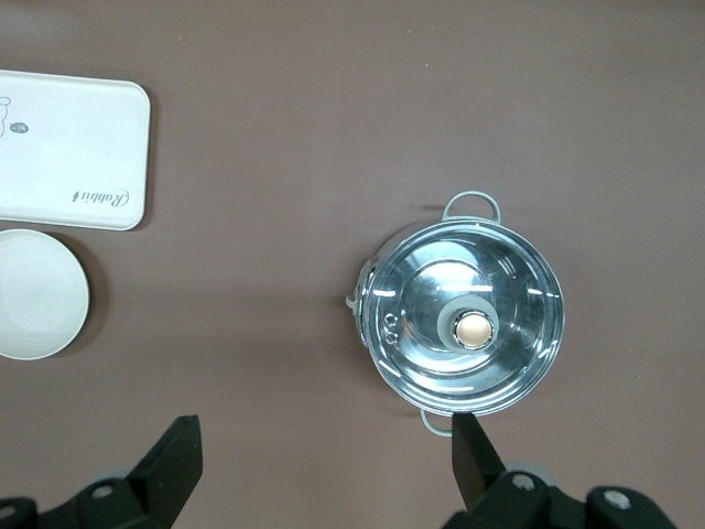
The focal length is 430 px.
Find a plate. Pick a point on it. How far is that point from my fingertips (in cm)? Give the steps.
Where the fingertips would meet: at (327, 421), depth ≈ 16.4 cm
Plate: at (42, 278), depth ≈ 65.3 cm
Forward = object depth − fingertip depth = 65.3 − 16.4 = 48.9 cm
Right of the fingertips ≈ -47.3 cm
Down from the fingertips ≈ -4.1 cm
Distance = √(forward² + right² + down²) = √(48.9² + (-47.3)² + (-4.1)²) = 68.2 cm
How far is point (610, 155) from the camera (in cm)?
62.2
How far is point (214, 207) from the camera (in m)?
0.644
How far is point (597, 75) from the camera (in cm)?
61.4
